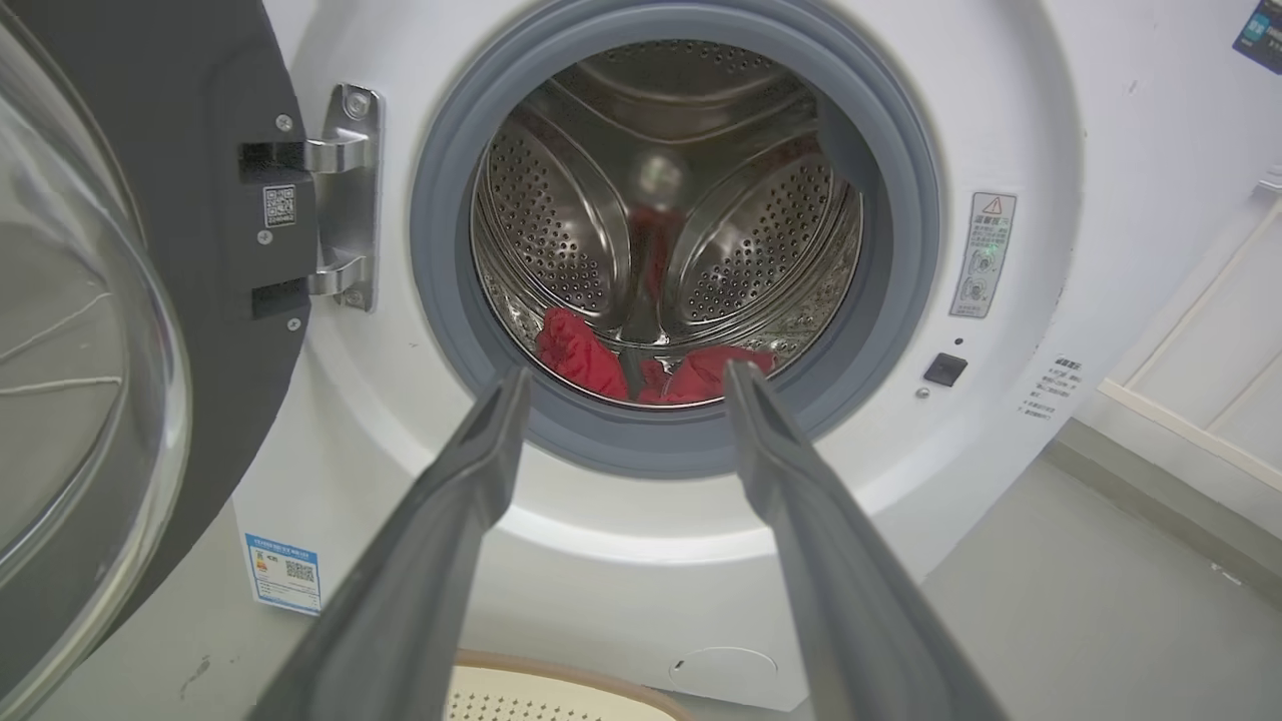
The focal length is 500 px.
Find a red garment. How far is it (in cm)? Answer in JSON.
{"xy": [576, 356], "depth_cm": 56.6}
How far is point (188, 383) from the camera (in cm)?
16.3
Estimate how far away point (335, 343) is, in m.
0.36
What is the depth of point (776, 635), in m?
0.49
